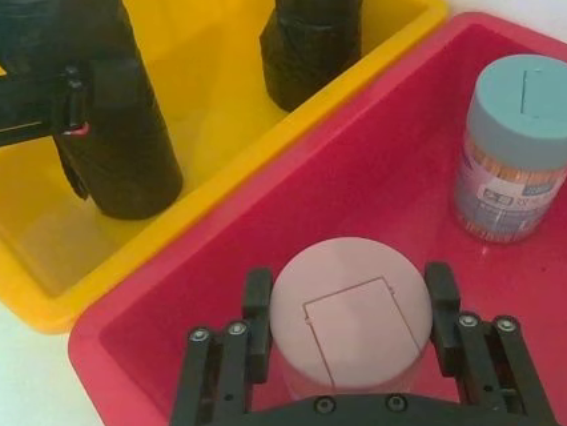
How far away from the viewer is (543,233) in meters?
0.251

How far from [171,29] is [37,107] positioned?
0.176m

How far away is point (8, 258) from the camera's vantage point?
0.196 m

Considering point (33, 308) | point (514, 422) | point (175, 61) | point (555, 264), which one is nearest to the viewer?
point (514, 422)

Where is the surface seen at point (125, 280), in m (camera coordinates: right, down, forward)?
(-0.054, 0.023, 0.186)

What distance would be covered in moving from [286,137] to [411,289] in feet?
0.291

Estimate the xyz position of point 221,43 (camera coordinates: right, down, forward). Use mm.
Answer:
(-43, -119, 365)

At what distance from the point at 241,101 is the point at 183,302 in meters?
0.170

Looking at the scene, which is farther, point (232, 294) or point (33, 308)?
point (232, 294)

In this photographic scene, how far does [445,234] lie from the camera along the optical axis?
260 mm

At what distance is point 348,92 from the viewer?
0.756ft

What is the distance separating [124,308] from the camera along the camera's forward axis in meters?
0.180

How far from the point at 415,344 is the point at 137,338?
3.82 inches

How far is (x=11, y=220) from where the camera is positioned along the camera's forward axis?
0.295 meters

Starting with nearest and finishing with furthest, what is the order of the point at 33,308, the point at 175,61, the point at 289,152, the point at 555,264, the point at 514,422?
the point at 514,422 < the point at 33,308 < the point at 289,152 < the point at 555,264 < the point at 175,61

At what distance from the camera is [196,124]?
327 mm

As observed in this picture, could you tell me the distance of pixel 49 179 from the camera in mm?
308

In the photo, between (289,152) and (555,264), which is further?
(555,264)

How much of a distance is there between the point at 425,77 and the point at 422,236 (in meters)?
0.079

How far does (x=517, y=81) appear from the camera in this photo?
0.204 meters

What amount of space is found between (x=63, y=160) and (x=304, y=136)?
0.119m

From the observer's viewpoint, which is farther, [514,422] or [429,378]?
[429,378]

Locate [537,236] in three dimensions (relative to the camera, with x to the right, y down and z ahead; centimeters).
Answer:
(12.6, 1.2, 25.1)
